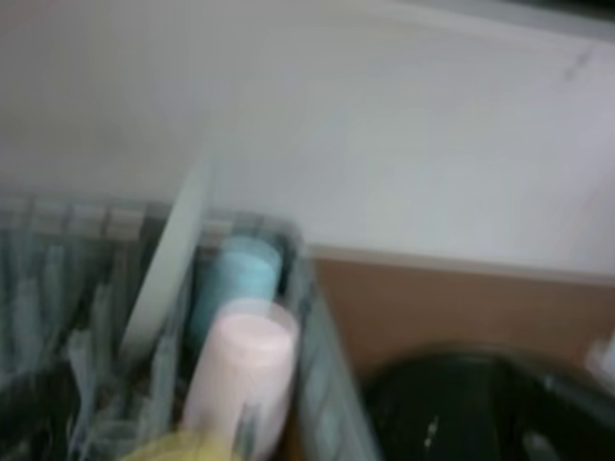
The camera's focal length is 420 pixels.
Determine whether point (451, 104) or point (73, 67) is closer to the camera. That's point (73, 67).
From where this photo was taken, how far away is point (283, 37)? 21.3 inches.
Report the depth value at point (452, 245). Roughly 27.7 inches.
